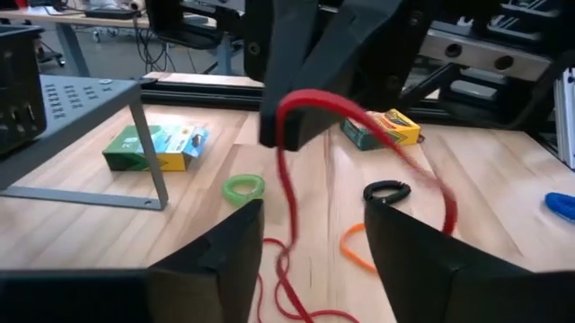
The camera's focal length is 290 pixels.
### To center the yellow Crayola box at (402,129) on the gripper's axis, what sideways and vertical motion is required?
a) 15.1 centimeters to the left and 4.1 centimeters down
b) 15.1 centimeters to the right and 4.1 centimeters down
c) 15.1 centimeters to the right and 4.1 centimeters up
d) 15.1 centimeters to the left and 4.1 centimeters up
b

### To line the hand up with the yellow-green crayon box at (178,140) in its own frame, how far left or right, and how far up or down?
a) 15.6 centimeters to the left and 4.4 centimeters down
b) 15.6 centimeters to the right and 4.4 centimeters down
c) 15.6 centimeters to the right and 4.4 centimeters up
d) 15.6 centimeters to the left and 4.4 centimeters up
a

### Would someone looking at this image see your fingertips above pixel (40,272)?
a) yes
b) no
a

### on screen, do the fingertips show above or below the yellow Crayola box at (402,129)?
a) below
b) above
a

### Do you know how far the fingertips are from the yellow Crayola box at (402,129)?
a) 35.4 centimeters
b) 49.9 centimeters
a

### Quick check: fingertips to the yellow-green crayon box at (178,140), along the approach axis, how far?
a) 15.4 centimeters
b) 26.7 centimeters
b

